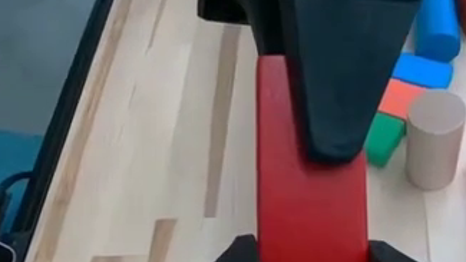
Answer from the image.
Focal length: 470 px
If the wood cylinder at (436, 120) slides right in the image, does the sideways gap between it and the red bar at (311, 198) get smaller?

no

Tap the red bar on its right side, camera view. Does the red bar end up farther or closer, relative to the wood cylinder at (436, 120)?

farther

With view-space z negative in front of the camera, would the wood cylinder at (436, 120) or the red bar have a z of smaller magnitude? Answer the wood cylinder at (436, 120) or the red bar.

the red bar

A gripper starting at the camera moves straight at a fixed speed. Which of the wood cylinder at (436, 120) or the red bar takes less time to reach?

the red bar

